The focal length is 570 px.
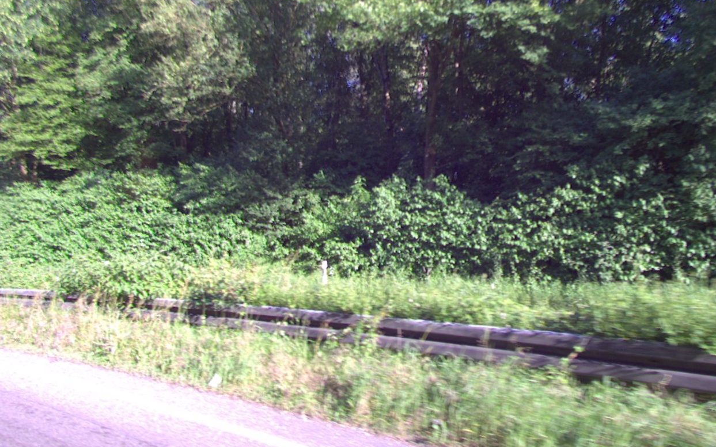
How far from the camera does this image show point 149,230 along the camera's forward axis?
27324 mm

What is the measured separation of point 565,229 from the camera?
50.5 feet

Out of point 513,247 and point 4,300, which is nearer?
point 4,300

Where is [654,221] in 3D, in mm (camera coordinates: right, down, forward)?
(7188, -48, 13601)

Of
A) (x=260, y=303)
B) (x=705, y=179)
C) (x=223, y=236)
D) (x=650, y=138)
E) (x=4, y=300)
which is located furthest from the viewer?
(x=223, y=236)

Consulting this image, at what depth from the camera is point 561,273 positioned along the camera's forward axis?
15.4 meters

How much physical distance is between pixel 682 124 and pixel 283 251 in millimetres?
14641

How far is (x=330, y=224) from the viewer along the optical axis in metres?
23.0

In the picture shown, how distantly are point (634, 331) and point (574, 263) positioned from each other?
11.3m

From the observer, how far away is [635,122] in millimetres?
14458

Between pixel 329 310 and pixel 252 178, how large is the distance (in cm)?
1976

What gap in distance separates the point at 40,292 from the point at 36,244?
23.5 m

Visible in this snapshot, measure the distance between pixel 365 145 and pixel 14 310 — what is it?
56.2 ft

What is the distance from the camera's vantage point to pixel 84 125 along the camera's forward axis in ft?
112

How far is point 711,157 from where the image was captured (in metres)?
13.0

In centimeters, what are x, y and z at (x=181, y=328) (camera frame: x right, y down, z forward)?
(-256, 149, 843)

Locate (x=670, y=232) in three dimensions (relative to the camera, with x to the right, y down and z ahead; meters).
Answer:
(7.42, 0.21, 13.30)

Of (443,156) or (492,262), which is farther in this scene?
(443,156)

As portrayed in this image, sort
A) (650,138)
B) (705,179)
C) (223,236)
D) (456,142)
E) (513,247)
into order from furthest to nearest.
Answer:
(223,236), (456,142), (513,247), (650,138), (705,179)

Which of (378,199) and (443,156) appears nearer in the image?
(378,199)

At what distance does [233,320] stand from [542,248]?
10.8 meters

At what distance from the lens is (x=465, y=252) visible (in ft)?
57.8

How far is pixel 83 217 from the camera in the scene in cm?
3105
